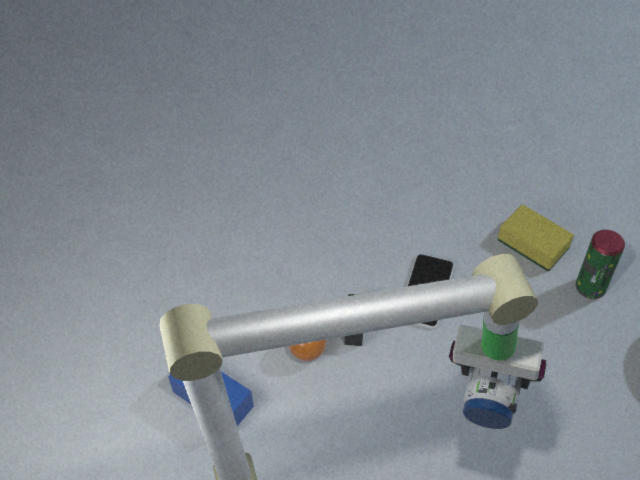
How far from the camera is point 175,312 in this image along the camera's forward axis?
0.92 metres

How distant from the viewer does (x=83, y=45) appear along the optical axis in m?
1.96

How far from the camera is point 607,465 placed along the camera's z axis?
4.429 feet

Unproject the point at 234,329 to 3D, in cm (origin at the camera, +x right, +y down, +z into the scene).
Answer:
(-8.8, 9.2, 91.8)

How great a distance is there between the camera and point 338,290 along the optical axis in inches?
61.18

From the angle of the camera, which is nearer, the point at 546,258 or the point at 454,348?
the point at 454,348

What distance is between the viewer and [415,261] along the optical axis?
62.14 inches

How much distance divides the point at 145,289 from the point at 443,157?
626 mm

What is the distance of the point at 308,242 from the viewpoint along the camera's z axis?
161.9 centimetres

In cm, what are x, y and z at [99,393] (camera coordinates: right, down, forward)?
(-35.6, 24.8, 144.1)

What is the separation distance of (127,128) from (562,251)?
88.5 centimetres

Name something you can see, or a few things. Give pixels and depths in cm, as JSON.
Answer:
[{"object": "sponge", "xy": [535, 237], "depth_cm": 156.6}]

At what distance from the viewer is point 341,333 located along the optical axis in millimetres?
950

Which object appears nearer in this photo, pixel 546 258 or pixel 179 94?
pixel 546 258

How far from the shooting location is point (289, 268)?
62.39 inches

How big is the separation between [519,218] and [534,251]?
7.0cm

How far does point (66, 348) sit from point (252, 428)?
1.154ft

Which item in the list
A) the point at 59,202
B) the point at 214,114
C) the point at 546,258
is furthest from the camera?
the point at 214,114
